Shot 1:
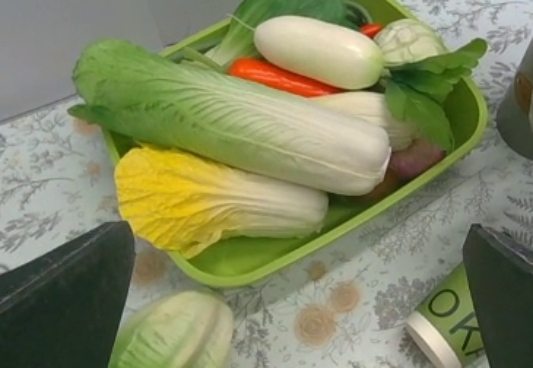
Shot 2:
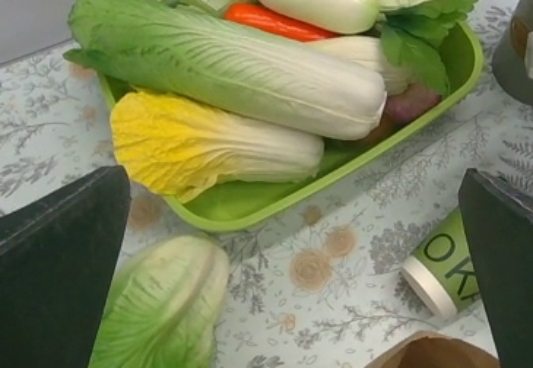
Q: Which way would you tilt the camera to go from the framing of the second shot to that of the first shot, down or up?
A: Up
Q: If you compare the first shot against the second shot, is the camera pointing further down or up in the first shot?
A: Up
